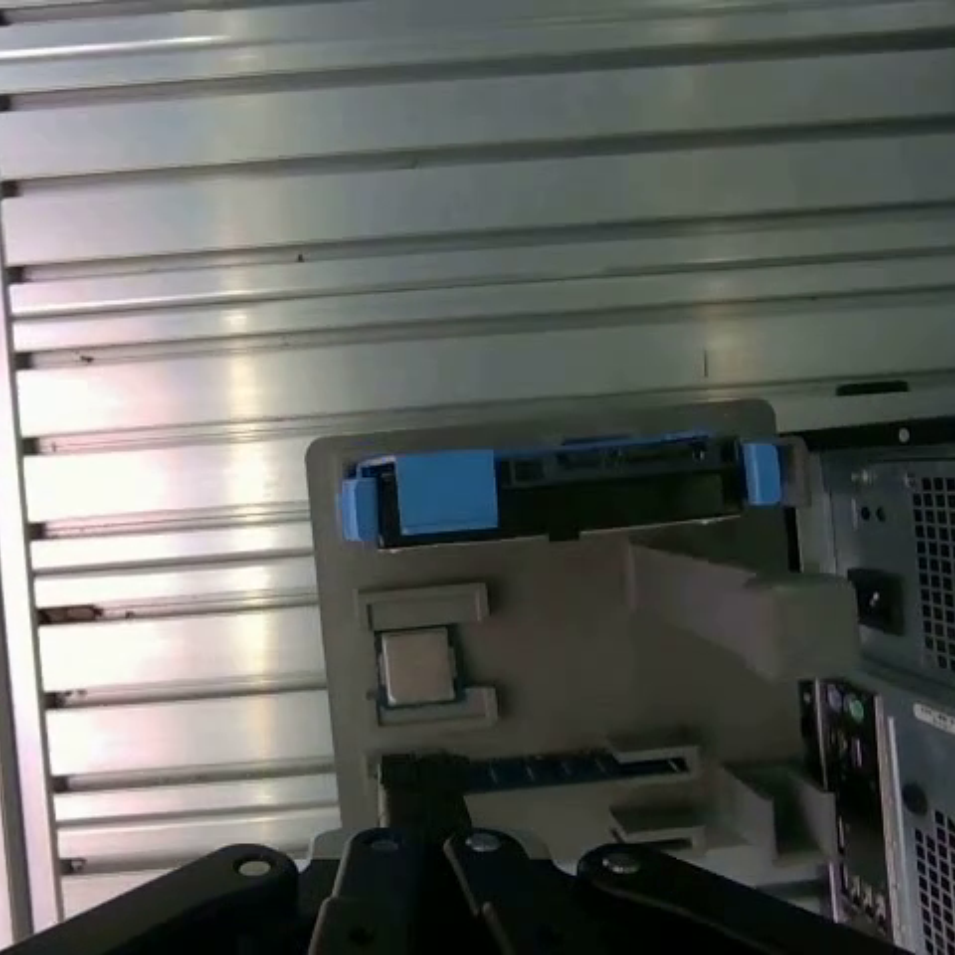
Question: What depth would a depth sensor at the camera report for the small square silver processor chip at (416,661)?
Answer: Approximately 0.354 m

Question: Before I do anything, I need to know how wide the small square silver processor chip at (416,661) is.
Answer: Approximately 0.032 m

